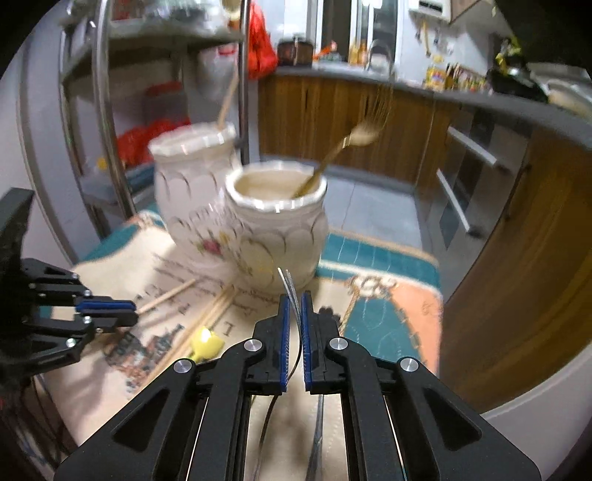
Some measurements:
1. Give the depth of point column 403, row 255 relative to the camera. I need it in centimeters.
25.6 cm
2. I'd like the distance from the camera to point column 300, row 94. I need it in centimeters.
129.6 cm
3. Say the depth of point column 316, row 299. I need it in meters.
0.213 m
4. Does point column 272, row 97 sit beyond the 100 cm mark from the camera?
yes
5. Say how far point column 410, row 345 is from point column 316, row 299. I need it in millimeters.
100 mm
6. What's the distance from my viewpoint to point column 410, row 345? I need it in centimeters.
16.9 cm
